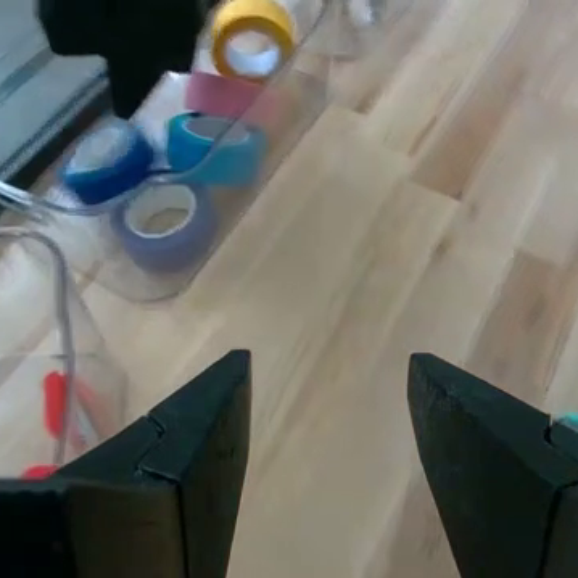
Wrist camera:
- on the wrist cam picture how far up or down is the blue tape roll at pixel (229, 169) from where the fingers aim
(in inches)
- 0.7 inches up
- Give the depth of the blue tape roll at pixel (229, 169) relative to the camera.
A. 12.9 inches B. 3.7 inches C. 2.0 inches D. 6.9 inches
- A
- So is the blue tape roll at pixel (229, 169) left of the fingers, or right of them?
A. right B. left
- B
